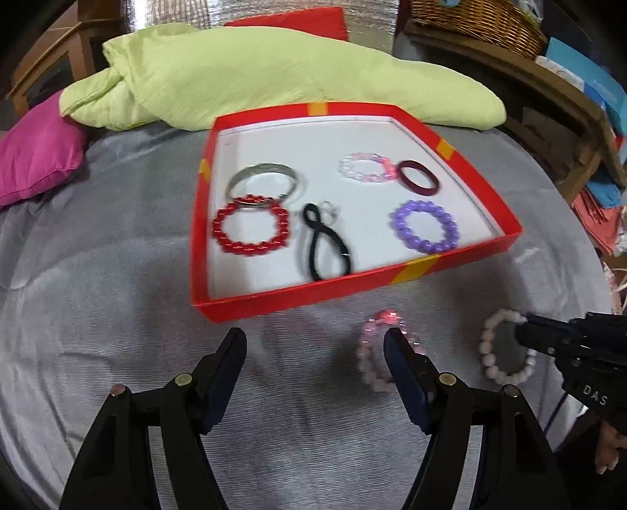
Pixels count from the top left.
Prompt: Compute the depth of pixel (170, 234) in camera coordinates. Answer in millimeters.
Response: 187

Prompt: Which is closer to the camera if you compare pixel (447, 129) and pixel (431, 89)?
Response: pixel (431, 89)

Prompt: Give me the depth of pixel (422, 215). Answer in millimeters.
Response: 190

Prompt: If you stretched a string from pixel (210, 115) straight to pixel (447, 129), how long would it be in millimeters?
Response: 405

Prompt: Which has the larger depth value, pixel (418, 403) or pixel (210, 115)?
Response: pixel (210, 115)

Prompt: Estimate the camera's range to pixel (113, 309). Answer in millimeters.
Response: 144

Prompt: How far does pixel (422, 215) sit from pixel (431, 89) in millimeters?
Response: 299

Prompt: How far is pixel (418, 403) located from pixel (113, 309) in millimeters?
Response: 212

